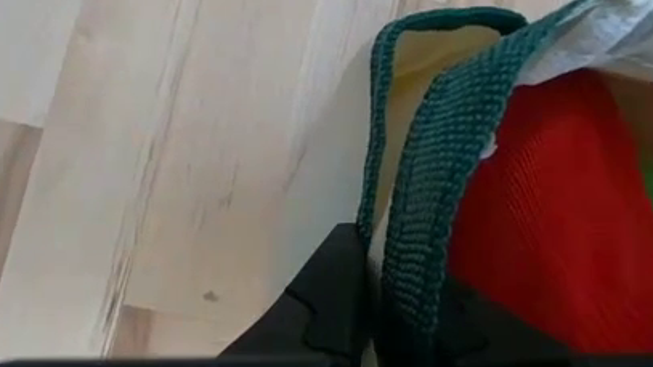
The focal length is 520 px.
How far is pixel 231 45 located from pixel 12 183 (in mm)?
96

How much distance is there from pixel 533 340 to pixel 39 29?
201 millimetres

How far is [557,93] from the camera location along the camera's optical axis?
0.102m

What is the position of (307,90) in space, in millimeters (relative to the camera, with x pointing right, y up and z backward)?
(-8, 37, -206)

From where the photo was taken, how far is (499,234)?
0.096 m

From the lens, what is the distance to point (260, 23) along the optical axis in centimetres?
20.4

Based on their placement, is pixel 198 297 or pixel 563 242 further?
pixel 198 297

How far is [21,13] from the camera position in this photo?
191 millimetres

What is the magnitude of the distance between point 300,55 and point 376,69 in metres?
0.031

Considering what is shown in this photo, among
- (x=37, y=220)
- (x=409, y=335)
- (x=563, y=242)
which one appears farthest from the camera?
(x=37, y=220)

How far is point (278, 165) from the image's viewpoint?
20.3 centimetres

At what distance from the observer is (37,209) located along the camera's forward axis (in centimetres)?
18.9

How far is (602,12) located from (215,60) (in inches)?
5.84

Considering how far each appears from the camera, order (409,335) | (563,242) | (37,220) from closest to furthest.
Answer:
(409,335) < (563,242) < (37,220)

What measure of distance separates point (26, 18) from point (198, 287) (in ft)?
0.397

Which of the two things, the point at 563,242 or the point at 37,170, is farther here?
the point at 37,170

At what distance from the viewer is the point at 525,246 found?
9.5 centimetres

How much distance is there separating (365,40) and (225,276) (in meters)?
0.109

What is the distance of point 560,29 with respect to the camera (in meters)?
0.082

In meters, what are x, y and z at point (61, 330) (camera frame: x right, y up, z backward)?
(-0.096, -0.053, -0.188)

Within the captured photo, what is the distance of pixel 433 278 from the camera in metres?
0.072

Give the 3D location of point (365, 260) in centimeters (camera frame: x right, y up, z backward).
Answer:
(0.6, -1.3, -8.9)
